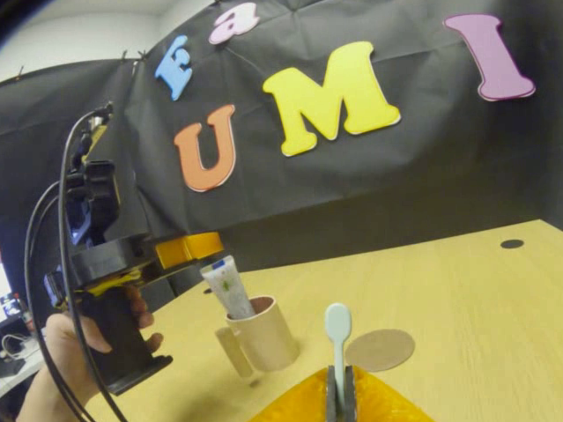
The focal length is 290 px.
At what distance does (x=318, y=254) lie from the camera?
0.82 m

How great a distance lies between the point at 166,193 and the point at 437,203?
1032 mm

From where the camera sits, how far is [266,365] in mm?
298

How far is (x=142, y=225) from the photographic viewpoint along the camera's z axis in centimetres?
118.5

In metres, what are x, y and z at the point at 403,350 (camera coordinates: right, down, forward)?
(0.134, 0.180, 0.263)

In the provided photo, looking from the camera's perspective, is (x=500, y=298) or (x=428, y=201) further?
(x=428, y=201)

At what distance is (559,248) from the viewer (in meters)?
0.33

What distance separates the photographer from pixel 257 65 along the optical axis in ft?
2.78

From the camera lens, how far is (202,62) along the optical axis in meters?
0.99

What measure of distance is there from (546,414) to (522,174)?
2.022ft

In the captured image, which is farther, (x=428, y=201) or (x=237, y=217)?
(x=237, y=217)

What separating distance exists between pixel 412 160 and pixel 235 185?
1.827 feet

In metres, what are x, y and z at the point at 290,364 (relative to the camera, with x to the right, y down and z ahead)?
(0.002, 0.214, 0.306)

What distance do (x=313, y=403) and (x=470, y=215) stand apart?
671mm

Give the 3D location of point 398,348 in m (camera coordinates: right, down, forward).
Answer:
(0.130, 0.180, 0.270)

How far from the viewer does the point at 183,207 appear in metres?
1.09

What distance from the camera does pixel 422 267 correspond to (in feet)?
1.65

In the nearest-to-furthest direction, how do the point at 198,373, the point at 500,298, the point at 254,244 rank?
1. the point at 500,298
2. the point at 198,373
3. the point at 254,244

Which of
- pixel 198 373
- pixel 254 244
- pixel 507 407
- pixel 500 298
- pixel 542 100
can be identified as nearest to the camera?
pixel 507 407

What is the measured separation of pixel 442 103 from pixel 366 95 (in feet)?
0.65

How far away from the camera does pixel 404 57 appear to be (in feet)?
1.90

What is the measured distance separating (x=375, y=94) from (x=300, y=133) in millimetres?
246
